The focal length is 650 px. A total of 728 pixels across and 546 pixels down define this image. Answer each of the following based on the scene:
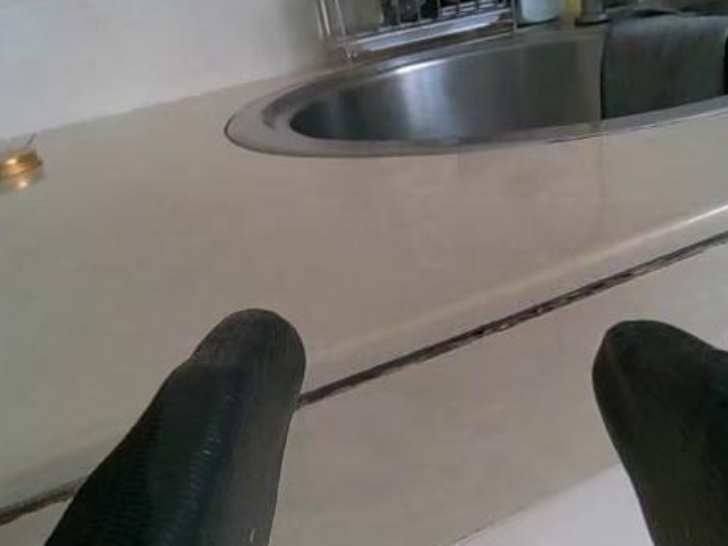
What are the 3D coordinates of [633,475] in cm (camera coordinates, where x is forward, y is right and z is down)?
(8.9, 3.8, 2.9)

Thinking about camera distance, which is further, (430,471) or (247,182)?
(247,182)

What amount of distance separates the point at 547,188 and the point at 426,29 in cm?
48.3

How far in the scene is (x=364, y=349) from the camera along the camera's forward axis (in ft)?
0.527

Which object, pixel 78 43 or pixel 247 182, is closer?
pixel 247 182

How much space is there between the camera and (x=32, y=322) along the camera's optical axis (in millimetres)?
214

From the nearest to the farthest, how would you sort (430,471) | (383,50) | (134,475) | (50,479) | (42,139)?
(134,475), (50,479), (430,471), (42,139), (383,50)

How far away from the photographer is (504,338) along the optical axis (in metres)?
0.170

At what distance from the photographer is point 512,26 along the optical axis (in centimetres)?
69.5

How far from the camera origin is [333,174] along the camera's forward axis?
0.305 meters

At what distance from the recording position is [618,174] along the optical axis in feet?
0.750

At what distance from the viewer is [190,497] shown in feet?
0.203

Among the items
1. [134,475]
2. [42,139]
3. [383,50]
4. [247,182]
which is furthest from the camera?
[383,50]

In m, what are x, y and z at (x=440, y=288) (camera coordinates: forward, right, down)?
(0.177, 0.021, 0.005)

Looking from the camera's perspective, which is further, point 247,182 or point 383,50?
point 383,50

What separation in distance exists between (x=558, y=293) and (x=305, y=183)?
0.516 feet

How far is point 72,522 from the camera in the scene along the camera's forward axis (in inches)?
2.45

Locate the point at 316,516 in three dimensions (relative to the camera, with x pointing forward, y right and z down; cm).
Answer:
(17.1, -1.3, 6.4)

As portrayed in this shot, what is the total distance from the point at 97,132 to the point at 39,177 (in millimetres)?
138

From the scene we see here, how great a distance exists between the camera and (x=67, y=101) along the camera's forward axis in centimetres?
63.3

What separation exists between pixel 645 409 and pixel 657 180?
0.511 ft

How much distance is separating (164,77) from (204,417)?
0.647 metres

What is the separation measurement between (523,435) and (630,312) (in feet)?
0.156
